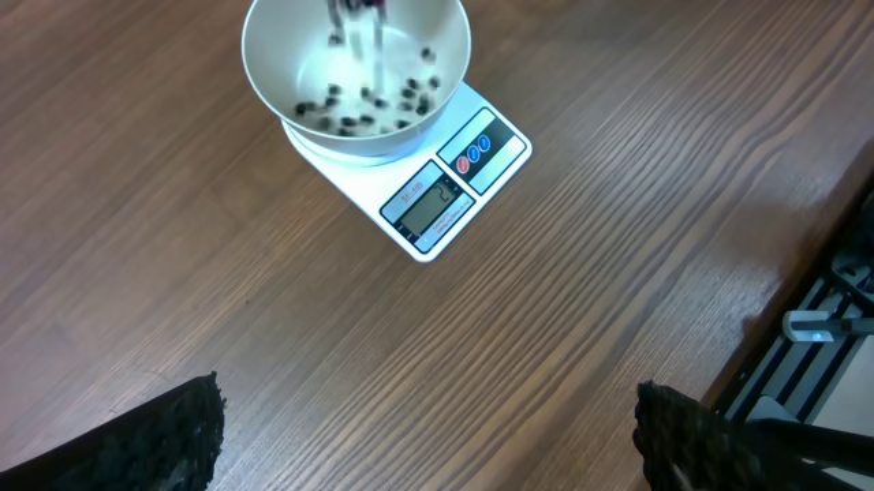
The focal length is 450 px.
Counting only the direction the gripper points, the white scale seen at (424, 190) is ahead of the jaw tips by 11.6 in.
To grasp the white scale seen at (424, 190), the jaws have to slide left.
